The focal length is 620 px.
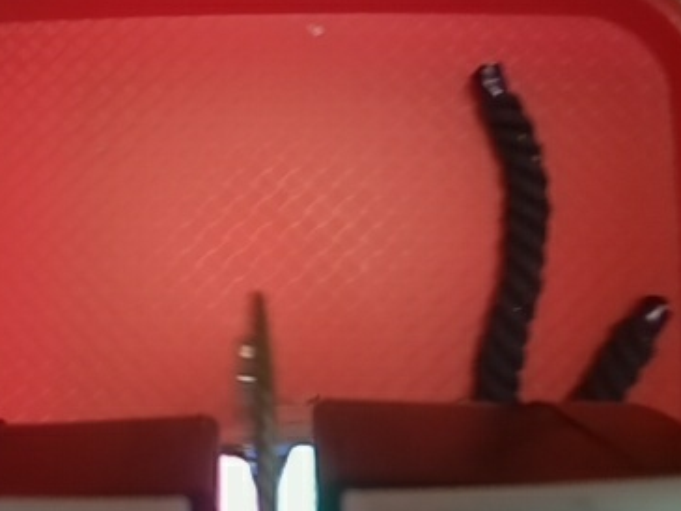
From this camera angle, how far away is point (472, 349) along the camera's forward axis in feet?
0.875

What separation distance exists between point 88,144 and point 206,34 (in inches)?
2.84

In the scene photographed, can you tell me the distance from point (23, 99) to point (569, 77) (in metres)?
0.243

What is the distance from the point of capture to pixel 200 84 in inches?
10.41

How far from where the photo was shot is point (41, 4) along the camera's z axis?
25.8cm

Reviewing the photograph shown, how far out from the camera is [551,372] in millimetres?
269

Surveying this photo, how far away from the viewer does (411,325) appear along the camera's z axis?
265 millimetres

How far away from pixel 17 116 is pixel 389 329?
7.52 inches

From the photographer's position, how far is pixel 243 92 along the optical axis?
265mm

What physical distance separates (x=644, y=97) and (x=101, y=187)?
23.9 cm

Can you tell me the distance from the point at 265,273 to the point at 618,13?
0.189 m

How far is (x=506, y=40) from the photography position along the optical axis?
27.5 centimetres

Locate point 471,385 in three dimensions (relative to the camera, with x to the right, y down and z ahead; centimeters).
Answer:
(5.4, 5.4, 26.6)

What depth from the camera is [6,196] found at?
0.257 metres

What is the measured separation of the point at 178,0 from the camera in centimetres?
26.1

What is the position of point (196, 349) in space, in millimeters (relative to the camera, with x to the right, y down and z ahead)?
(-60, 40, 259)

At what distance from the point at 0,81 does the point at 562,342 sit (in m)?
0.273

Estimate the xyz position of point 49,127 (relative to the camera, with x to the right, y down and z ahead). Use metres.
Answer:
(-0.130, -0.058, 0.260)
